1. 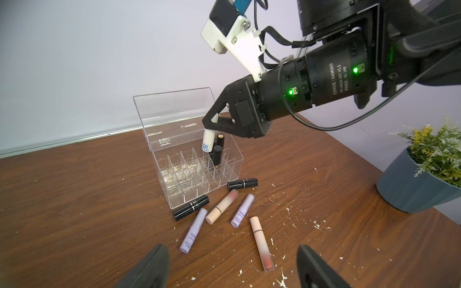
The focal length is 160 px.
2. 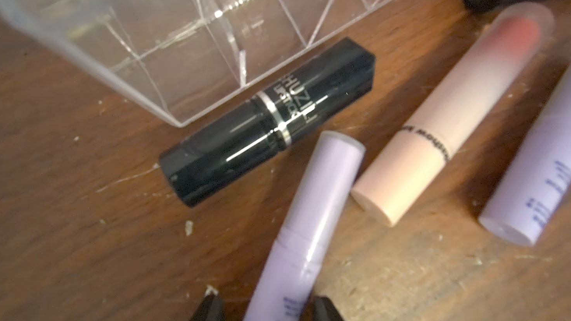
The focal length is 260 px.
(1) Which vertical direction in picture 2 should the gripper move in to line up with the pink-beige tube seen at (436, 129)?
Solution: up
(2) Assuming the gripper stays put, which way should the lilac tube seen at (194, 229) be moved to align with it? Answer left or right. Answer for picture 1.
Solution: right
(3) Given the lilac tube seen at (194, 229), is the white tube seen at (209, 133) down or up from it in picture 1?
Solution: up
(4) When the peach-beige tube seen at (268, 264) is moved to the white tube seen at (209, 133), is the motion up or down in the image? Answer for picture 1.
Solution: up
